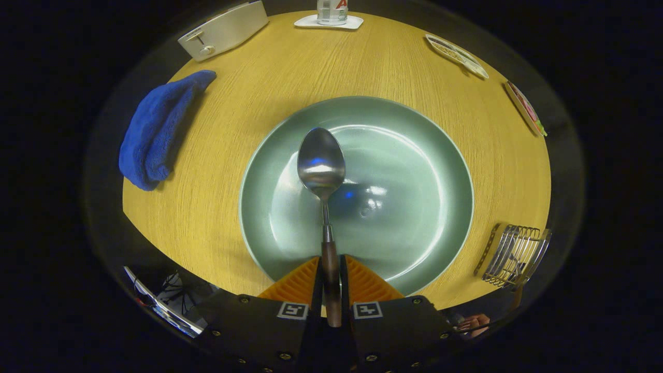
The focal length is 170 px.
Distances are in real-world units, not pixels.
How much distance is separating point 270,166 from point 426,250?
0.17m

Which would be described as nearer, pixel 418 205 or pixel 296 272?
pixel 296 272

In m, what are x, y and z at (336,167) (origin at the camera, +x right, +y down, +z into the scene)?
(0.000, -0.018, 0.120)

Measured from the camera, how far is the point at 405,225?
0.455ft

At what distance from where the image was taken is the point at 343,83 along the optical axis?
0.14 m

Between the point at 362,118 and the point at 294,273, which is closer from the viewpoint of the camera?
the point at 294,273

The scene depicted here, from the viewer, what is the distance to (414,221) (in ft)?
0.46

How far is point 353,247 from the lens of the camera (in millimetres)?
137

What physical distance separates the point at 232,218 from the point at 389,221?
0.480 feet

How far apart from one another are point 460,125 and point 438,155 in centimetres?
9.0

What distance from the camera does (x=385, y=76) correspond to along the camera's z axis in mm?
149

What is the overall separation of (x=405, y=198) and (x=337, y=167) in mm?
68

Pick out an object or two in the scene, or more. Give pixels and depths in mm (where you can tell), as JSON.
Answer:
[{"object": "spoon", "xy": [321, 165], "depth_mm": 118}, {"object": "green plate", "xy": [414, 155], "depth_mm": 137}, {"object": "coaster", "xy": [349, 24]}, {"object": "wire cutlery holder", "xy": [515, 255]}]

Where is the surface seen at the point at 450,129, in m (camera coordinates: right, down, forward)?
(0.138, -0.082, 0.152)

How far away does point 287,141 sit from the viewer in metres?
0.12

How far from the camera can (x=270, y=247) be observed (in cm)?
11.7

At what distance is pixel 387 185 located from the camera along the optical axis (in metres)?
0.14
